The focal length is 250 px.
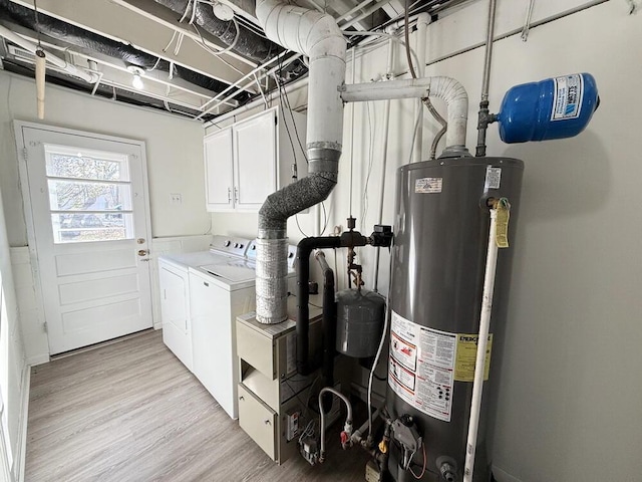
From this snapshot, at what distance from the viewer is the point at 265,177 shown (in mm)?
1968

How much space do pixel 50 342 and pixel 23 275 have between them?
0.67 meters

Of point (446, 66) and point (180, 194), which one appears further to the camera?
point (180, 194)

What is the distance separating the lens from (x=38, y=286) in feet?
7.54

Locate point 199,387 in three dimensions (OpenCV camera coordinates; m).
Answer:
(-1.00, 1.19, 2.08)

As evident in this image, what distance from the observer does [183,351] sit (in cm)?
226

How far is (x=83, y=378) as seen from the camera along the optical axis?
2148 millimetres

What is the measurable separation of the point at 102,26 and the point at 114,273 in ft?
7.14

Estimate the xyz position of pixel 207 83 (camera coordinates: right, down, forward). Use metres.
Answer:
(-1.08, -1.49, 2.40)

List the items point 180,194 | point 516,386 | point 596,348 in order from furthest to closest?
point 180,194, point 516,386, point 596,348

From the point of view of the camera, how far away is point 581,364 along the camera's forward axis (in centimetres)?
113

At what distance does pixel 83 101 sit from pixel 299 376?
315cm

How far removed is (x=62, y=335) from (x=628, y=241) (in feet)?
13.3

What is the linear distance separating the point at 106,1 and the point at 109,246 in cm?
207

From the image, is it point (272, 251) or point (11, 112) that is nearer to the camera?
point (272, 251)

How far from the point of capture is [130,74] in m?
2.18

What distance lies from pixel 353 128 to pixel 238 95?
1465 millimetres

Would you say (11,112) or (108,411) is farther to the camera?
(11,112)

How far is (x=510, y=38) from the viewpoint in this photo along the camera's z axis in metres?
1.18

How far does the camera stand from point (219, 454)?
4.94 ft

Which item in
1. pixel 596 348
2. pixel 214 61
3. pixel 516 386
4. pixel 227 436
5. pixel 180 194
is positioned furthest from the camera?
pixel 180 194

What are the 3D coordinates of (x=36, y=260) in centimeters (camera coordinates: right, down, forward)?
(-255, 18, 228)

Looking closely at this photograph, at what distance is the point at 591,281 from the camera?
108 cm
